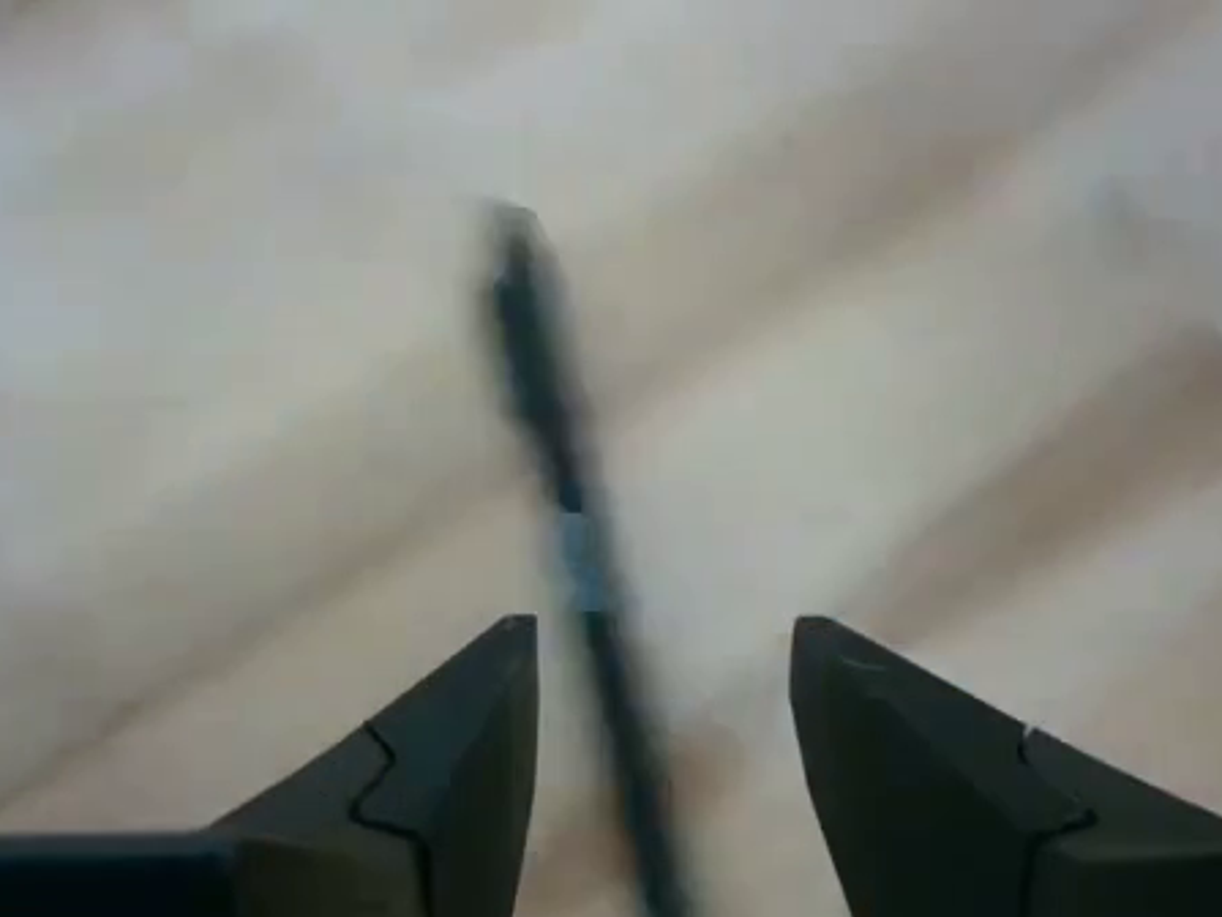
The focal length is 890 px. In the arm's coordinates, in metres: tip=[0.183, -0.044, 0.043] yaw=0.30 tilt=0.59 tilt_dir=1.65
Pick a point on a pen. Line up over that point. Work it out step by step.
Pen: at (576, 547)
Spot straight below the gripper: (603, 668)
Gap right in the image: about -0.005 m
Gap up in the image: about 0.022 m
Image right, in the arm's axes = (cos(yaw), sin(yaw)) = (cos(0.30), sin(0.30)) = (0.955, 0.296)
Image up, in the arm's axes = (-sin(yaw), cos(yaw)) = (-0.296, 0.955)
Move = gap right * image right + gap up * image up = -0.005 * (0.955, 0.296) + 0.022 * (-0.296, 0.955) = (-0.011, 0.020) m
New position = tip + move = (0.183, -0.044) + (-0.011, 0.020) = (0.172, -0.024) m
Distance to move = sqrt((-0.011)^2 + 0.020^2) = 0.023 m
Lined up before the move (within 0.02 m)? 0.023 >= 0.02, so no
